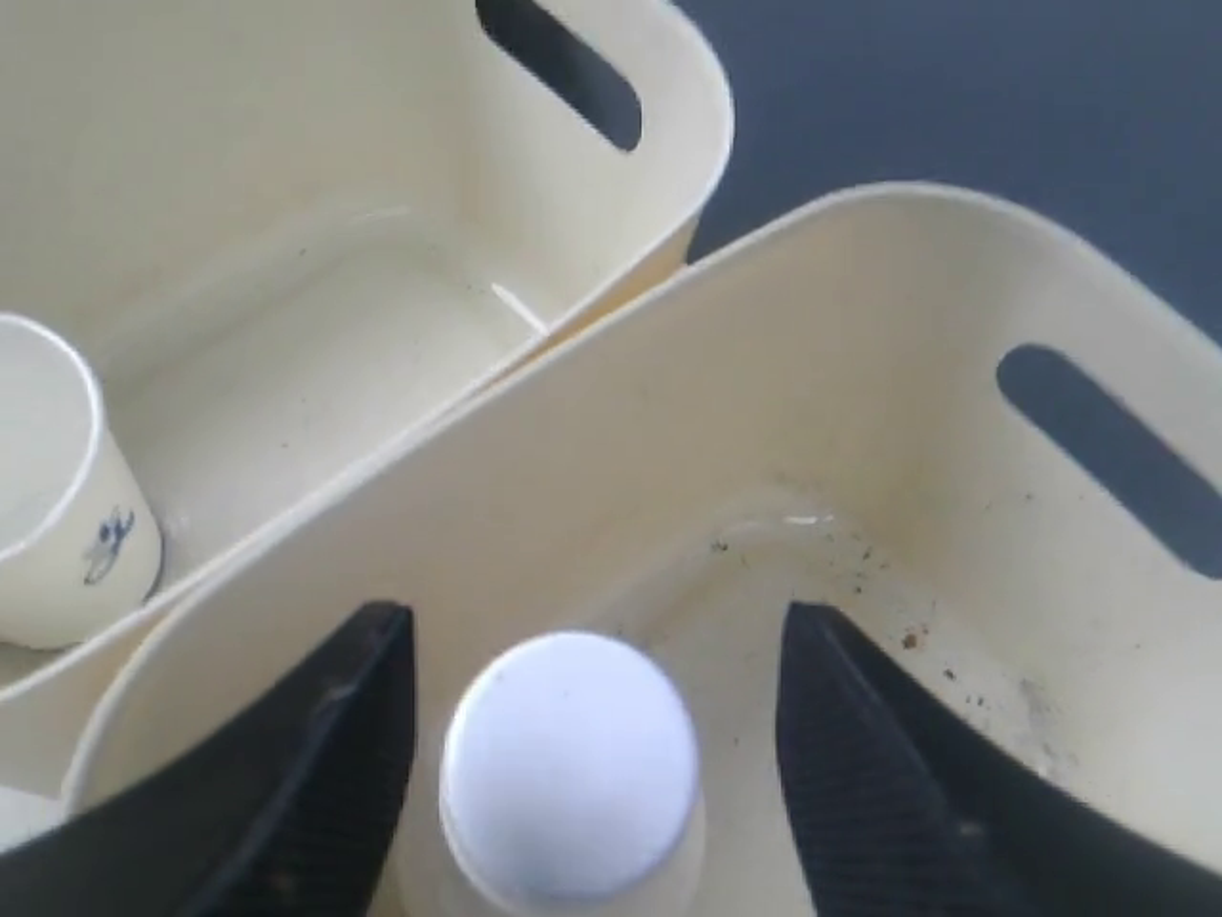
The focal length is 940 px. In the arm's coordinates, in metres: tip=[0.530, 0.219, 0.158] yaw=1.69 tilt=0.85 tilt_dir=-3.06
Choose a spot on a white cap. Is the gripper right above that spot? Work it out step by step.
White cap: pixel (568, 765)
Going straight down, the gripper lands at: (591, 717)
Gap right in the picture: about -0.004 m
Gap up in the picture: about -0.007 m
Picture right, in the arm's axes = (cos(yaw), sin(yaw)) = (cos(1.69), sin(1.69)) = (-0.119, 0.993)
Picture up, in the arm's axes = (-sin(yaw), cos(yaw)) = (-0.993, -0.119)
Move = gap right * picture right + gap up * picture up = -0.004 * (-0.119, 0.993) + (-0.007) * (-0.993, -0.119) = (0.007, -0.003) m
Goal = tip + move = (0.530, 0.219) + (0.007, -0.003) = (0.537, 0.216) m
Length of the move = sqrt(0.007^2 + (-0.003)^2) = 0.008 m
Lined up (within 0.02 m)? 0.008 < 0.02, so yes
